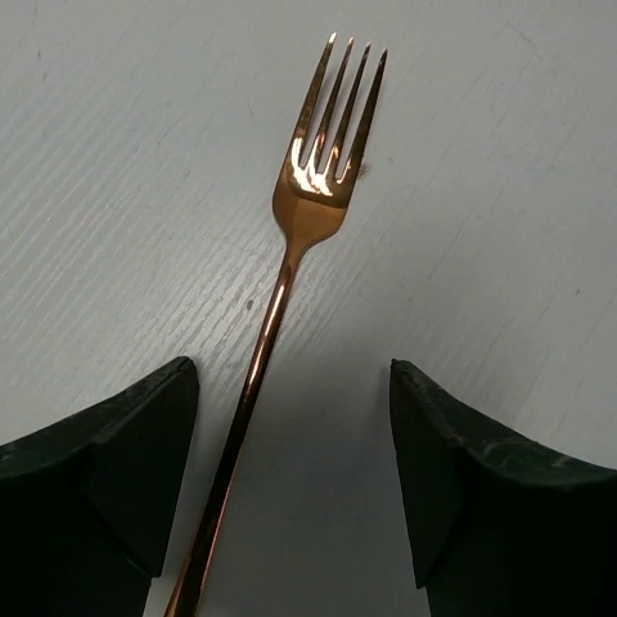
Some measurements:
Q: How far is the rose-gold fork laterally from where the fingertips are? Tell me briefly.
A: Estimate: 0.006m to the right.
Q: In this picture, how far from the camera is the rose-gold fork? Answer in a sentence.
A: The camera is 0.158m from the rose-gold fork.
